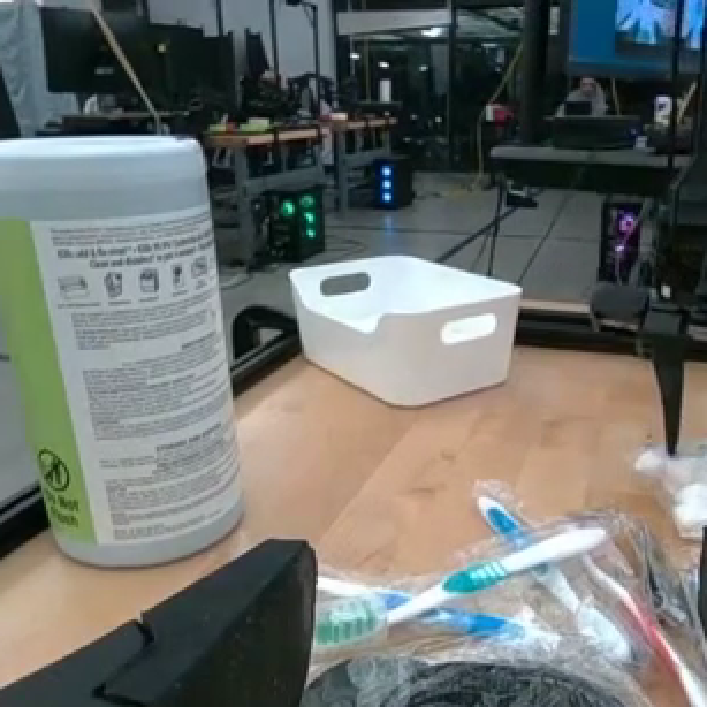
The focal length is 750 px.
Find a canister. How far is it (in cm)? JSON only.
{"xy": [104, 346], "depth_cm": 34.9}
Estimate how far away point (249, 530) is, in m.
0.438
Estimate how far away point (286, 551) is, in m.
0.095
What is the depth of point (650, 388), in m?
0.643
